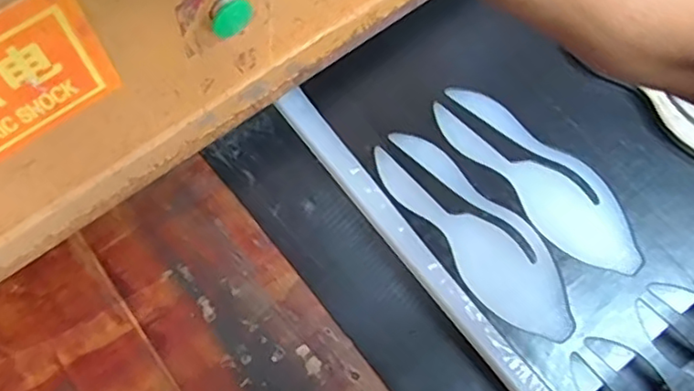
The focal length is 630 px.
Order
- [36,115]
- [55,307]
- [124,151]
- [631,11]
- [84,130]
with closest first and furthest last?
[631,11] < [36,115] < [84,130] < [124,151] < [55,307]

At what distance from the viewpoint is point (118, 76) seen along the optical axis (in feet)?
1.696

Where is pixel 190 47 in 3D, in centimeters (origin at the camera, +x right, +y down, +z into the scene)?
(-13.9, -13.0, 55.5)

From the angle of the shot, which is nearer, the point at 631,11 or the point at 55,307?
the point at 631,11

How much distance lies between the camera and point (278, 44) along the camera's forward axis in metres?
0.643

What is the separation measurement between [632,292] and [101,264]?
0.574 metres

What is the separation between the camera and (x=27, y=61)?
0.441 meters

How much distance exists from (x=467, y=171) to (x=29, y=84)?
458mm

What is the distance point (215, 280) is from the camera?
0.690 m

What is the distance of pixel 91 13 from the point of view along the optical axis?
442 mm

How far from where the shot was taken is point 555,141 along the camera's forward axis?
2.419 feet

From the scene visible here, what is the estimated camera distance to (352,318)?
2.274ft

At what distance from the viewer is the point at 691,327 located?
2.197 feet

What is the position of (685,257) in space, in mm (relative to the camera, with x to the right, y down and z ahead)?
(361, 66, 696)

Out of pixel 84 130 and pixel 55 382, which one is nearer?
pixel 84 130

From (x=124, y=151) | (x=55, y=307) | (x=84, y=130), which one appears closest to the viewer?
(x=84, y=130)

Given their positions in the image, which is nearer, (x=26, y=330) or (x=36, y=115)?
(x=36, y=115)

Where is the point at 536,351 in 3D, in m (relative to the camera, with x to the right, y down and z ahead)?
(0.194, 0.160, 0.657)

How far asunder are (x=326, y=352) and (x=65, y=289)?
11.64 inches

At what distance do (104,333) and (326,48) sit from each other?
38.9 centimetres

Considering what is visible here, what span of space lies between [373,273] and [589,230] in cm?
23.9

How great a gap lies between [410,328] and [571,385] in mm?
169

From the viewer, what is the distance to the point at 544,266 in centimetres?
68.5
